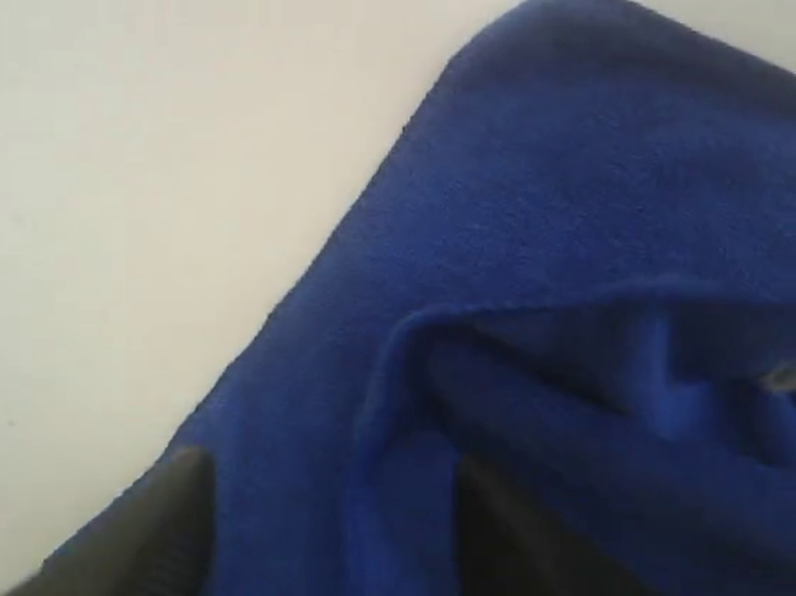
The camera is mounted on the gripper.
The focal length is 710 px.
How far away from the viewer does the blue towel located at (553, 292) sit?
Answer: 200 mm
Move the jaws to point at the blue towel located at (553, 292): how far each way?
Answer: right: 64 mm; up: 8 mm
